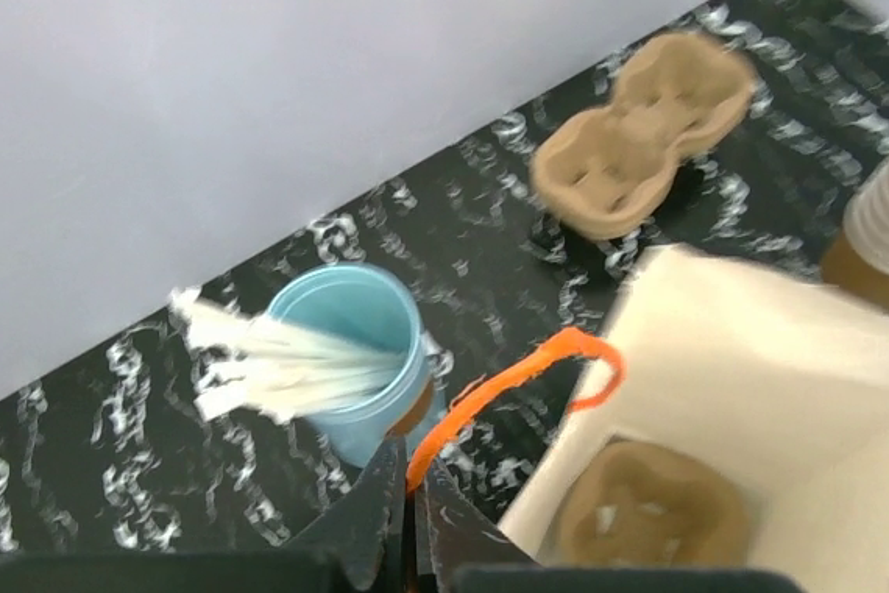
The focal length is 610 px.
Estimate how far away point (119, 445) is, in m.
0.556
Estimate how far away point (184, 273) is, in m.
0.581
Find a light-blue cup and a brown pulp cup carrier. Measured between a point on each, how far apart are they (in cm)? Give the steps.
Light-blue cup: at (356, 303), depth ≈ 44.8 cm
Brown pulp cup carrier: at (605, 167), depth ≈ 56.0 cm
Difference in the image plane ≈ 25.9 cm
Depth difference = 56.0 - 44.8 = 11.2 cm
Straight-line distance = sqrt(difference in the image plane^2 + depth difference^2) = sqrt(25.9^2 + 11.2^2) = 28.2 cm
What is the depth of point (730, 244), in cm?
54.7
